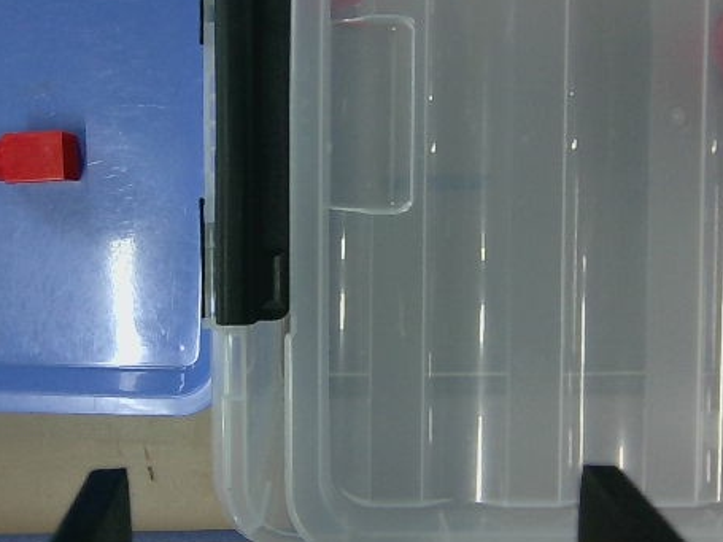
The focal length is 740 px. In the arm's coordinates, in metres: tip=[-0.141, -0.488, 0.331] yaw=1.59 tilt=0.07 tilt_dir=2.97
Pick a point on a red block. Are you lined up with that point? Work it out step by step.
Red block: at (29, 158)
Spot straight below the gripper: (313, 281)
Offset right in the picture ≈ -0.177 m
Offset up in the picture ≈ 0.082 m
Picture right, in the arm's axes = (cos(yaw), sin(yaw)) = (cos(1.59), sin(1.59)) = (-0.019, 1.000)
Picture up, in the arm's axes = (-sin(yaw), cos(yaw)) = (-1.000, -0.019)
Move = offset right × picture right + offset up × picture up = -0.177 × (-0.019, 1.000) + 0.082 × (-1.000, -0.019) = (-0.079, -0.179) m
Goal = tip + move = (-0.141, -0.488) + (-0.079, -0.179) = (-0.220, -0.667) m
Distance to move = √((-0.079)² + (-0.179)²) = 0.196 m
Lined up (within 0.02 m)? 0.196 ≥ 0.02, so no
